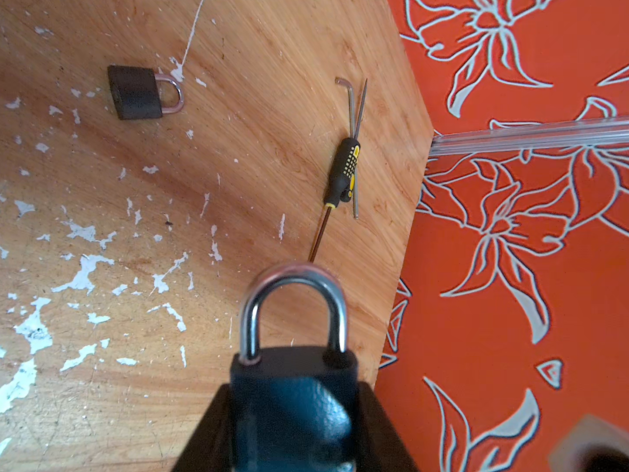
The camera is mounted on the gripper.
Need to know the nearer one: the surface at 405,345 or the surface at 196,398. the surface at 196,398
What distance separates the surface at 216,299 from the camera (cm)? Somewhere near 27.5 centimeters.
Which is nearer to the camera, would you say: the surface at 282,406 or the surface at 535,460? The nearer one is the surface at 282,406.
